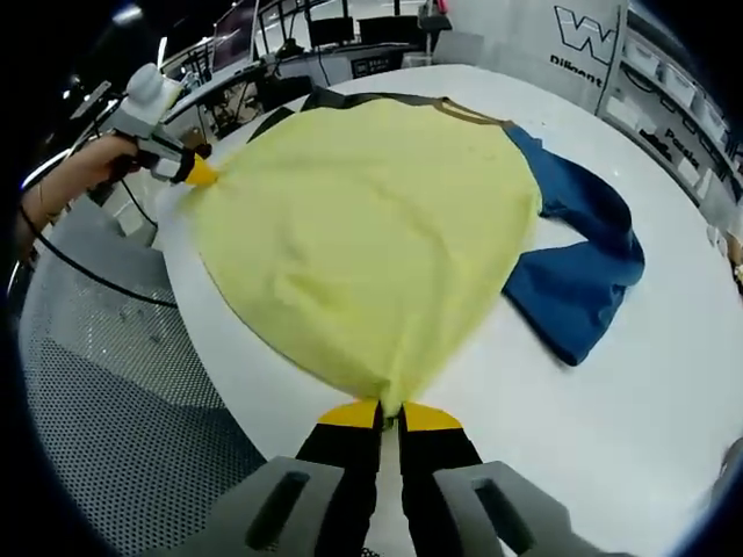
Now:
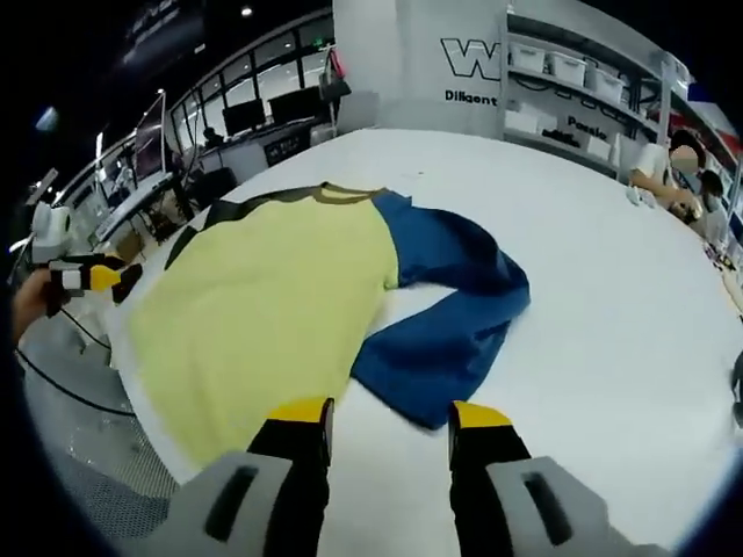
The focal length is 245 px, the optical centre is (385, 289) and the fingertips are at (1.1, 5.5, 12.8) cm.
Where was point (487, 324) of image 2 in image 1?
[616, 281]
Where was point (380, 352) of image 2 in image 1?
[531, 272]
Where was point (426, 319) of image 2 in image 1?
[573, 255]
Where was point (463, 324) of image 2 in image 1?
[600, 273]
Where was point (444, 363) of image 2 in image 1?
[583, 303]
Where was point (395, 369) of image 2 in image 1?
[543, 294]
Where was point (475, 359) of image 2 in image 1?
[606, 308]
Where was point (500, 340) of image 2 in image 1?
[619, 302]
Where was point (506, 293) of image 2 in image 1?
[628, 261]
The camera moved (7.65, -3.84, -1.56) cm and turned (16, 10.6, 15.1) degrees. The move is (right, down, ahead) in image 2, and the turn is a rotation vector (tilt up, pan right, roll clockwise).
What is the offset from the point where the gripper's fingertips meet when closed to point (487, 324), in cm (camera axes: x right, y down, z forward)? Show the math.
In image 1: (616, 281)
Lens distortion: too large to triangulate
Estimated depth ≈ 17.7 cm
Right of the camera ≈ 7.9 cm
Down from the camera ≈ 2.7 cm
Offset = (right, down, depth) - fingertips = (7.9, 2.7, 17.7) - (1.1, 5.5, 12.8) = (6.8, -2.8, 4.9) cm
Between the fingers? no
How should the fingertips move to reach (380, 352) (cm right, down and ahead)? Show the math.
In image 1: (531, 272)
Lens distortion: too large to triangulate
Estimated depth ≈ 18.3 cm
Right of the camera = (x - centre x) * depth / focal length = (380 - 385) * 18.3 / 245 = -0.4 cm
Down from the camera = (y - centre y) * depth / focal length = (352 - 289) * 18.3 / 245 = 4.7 cm
Offset = (right, down, depth) - fingertips = (-0.4, 4.7, 18.3) - (1.1, 5.5, 12.8) = (-1.5, -0.8, 5.5) cm
Between the fingers? no
